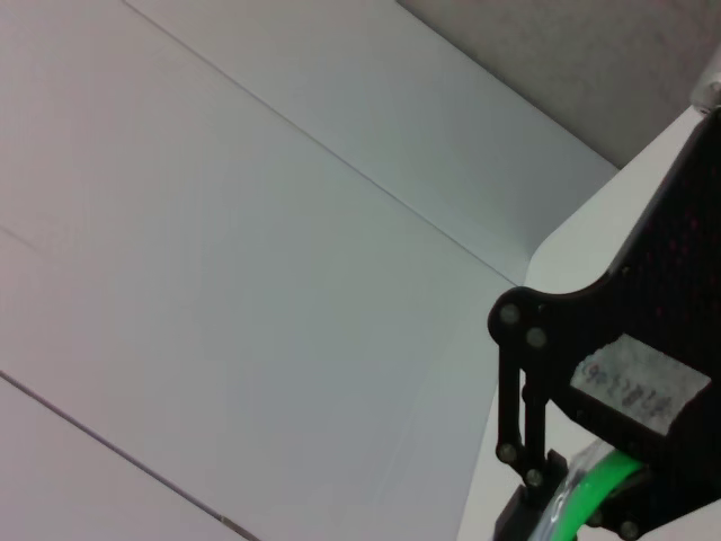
Looking at pixel 692,505 and pixel 393,230, the one further back is pixel 393,230.
The distance from the camera to pixel 568,156 is 87.0 cm.
The camera is separated from pixel 364,167 by 68.2 cm.
Measured point to point, pixel 568,156 and pixel 364,167 are 32.4 cm apart.
The camera sees pixel 112,96 at a depth of 58.0 cm.
Measured point to point, pixel 393,230 and pixel 112,96 are 27.4 cm apart.
Of pixel 77,51 and pixel 36,361, the one sitting further away is pixel 77,51.
